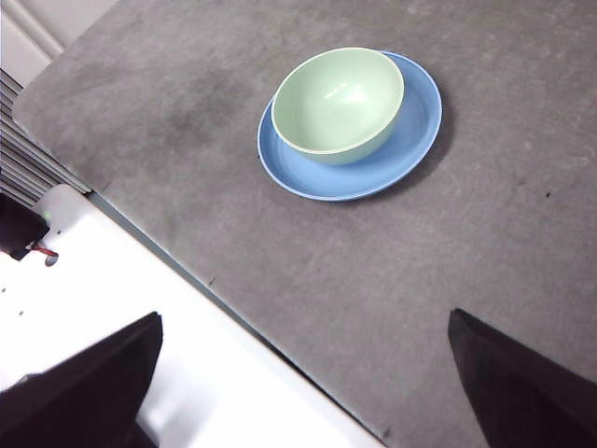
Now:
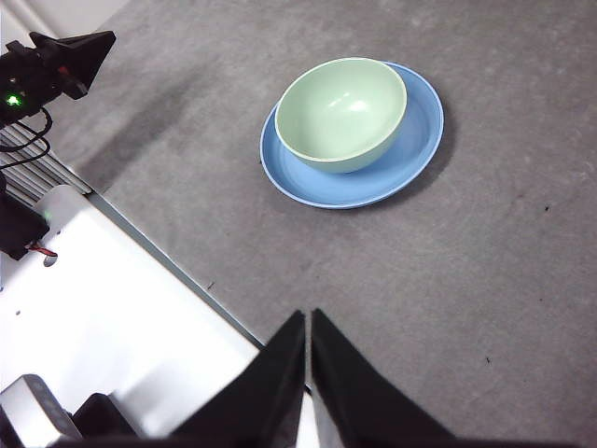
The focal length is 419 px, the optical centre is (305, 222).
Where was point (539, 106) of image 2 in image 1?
[538, 92]
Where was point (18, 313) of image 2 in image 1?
[21, 313]
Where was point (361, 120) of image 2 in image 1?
[359, 111]
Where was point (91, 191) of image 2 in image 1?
[91, 191]
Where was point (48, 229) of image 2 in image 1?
[48, 229]
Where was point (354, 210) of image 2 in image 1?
[353, 202]
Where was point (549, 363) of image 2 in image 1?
[553, 350]
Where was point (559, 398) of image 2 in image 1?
hidden
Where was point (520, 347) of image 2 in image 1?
[524, 334]
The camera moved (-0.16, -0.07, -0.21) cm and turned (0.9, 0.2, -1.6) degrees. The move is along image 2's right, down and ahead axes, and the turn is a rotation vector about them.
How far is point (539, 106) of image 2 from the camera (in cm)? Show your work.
Same point in image 1: (538, 92)
Lens distortion: small
With the camera's turn undone = (538, 92) rotated by (-0.9, -0.2, 1.6) degrees = (538, 106)
Parallax in x = 538 − 539 = -1 px, too small to triangulate
Depth by eye ≈ 42.9 cm
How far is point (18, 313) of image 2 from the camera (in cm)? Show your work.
Same point in image 1: (21, 313)
Lens distortion: small
With the camera's turn undone = (21, 313) rotated by (-0.9, -0.2, 1.6) degrees = (15, 312)
Parallax in x = 15 − 18 = -3 px, too small to triangulate
Depth by eye ≈ 48.8 cm
